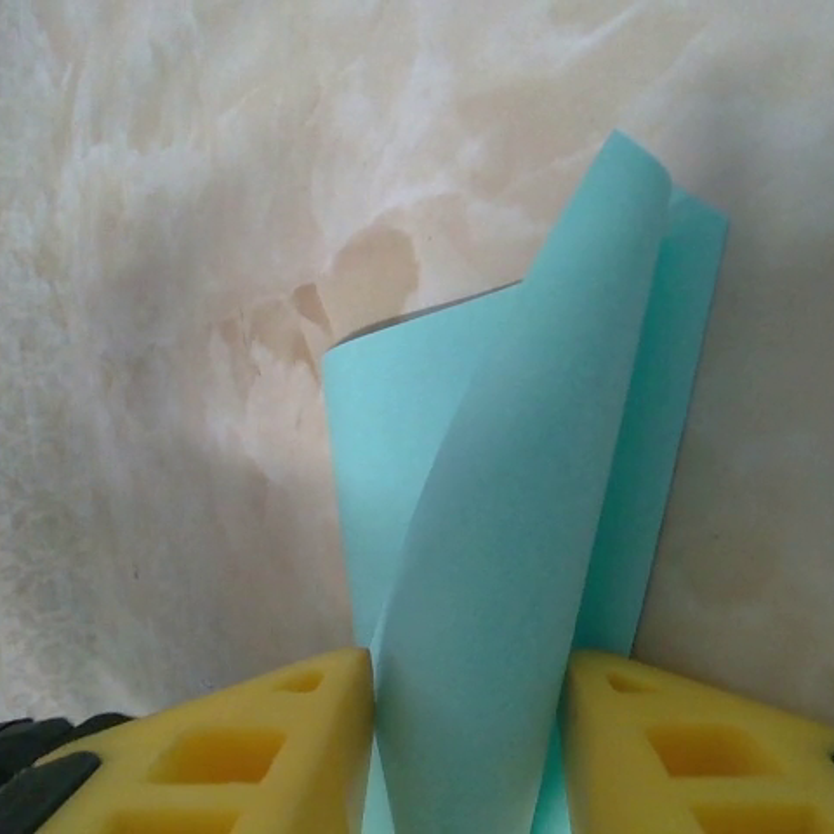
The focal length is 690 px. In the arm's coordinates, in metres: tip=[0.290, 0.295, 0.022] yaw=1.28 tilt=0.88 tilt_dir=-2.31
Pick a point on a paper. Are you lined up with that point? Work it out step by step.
Paper: pixel (504, 424)
Where the gripper would land, going straight down: (468, 682)
Gap right in the image ≈ 0.012 m
Gap up in the image ≈ 0.037 m
Image right, in the arm's axes = (cos(yaw), sin(yaw)) = (cos(1.28), sin(1.28)) = (0.287, 0.958)
Image up, in the arm's axes = (-sin(yaw), cos(yaw)) = (-0.958, 0.287)
Move = gap right * image right + gap up * image up = 0.012 * (0.287, 0.958) + 0.037 * (-0.958, 0.287) = (-0.032, 0.022) m
Target = tip + move = (0.290, 0.295) + (-0.032, 0.022) = (0.258, 0.317) m
Distance to move = sqrt((-0.032)^2 + 0.022^2) = 0.039 m
Lined up (within 0.02 m)? 0.039 >= 0.02, so no
